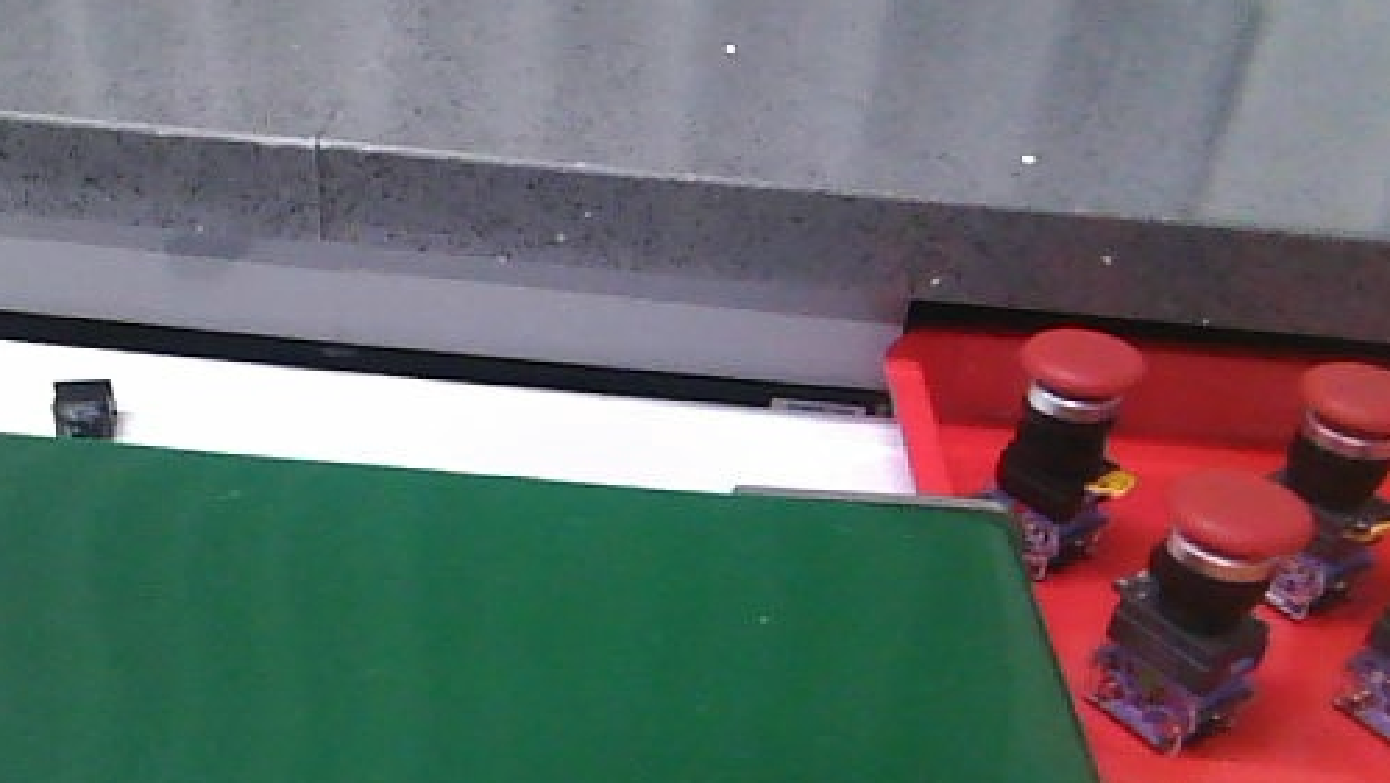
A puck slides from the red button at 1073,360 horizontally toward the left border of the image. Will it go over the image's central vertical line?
yes
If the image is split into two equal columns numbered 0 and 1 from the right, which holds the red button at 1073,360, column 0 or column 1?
column 0
